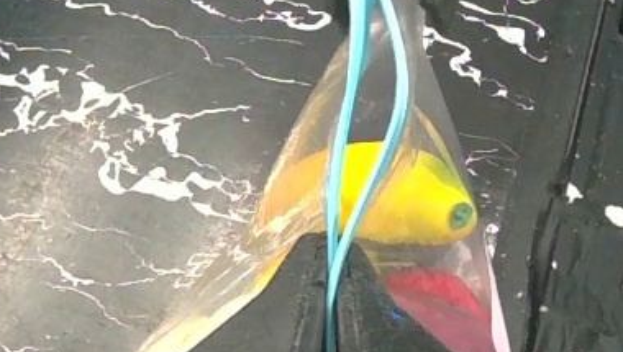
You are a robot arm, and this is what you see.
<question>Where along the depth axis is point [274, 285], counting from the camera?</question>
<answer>11.3 centimeters</answer>
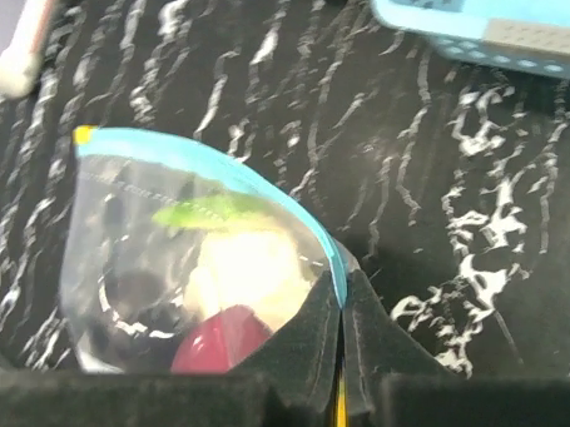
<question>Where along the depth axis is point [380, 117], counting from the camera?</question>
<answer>35.6 centimeters</answer>
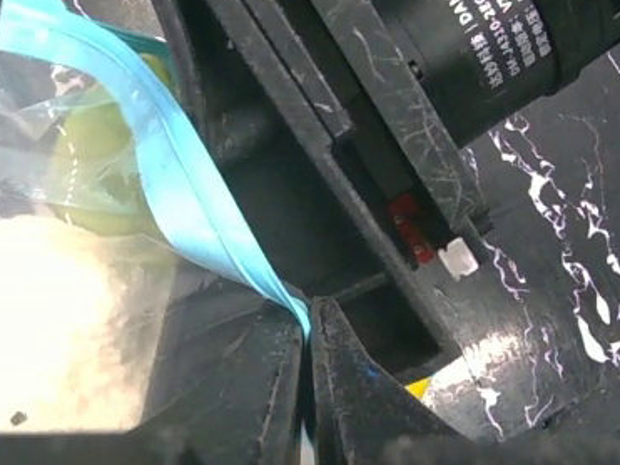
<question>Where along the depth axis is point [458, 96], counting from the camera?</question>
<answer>15.5 centimeters</answer>
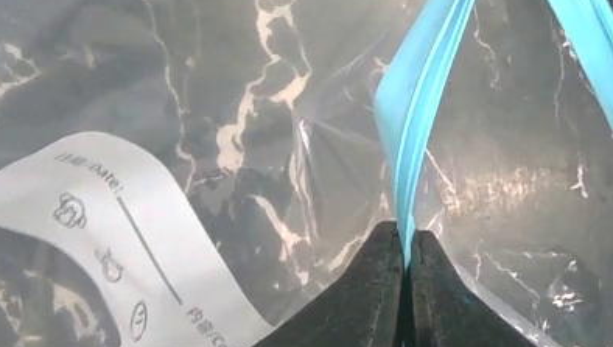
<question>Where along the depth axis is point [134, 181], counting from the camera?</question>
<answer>28.2 centimeters</answer>
